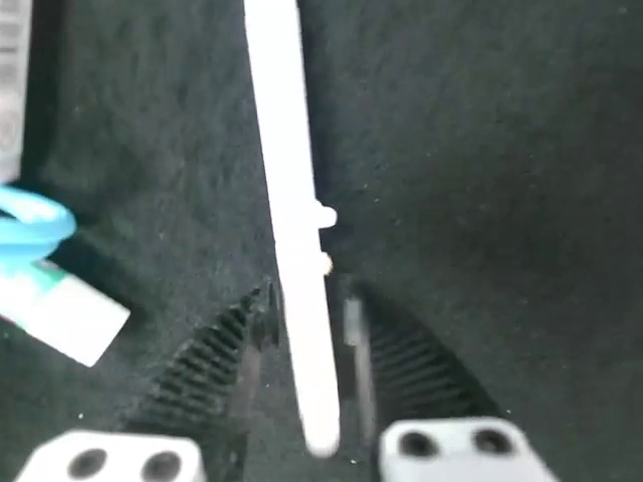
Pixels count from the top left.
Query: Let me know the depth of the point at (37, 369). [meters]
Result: 0.163 meters
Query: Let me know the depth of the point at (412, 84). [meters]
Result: 0.126 meters
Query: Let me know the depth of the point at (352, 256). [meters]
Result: 0.145 meters
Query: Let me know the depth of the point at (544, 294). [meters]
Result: 0.149 meters
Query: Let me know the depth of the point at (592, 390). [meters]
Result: 0.163 meters
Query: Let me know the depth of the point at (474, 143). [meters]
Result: 0.132 meters
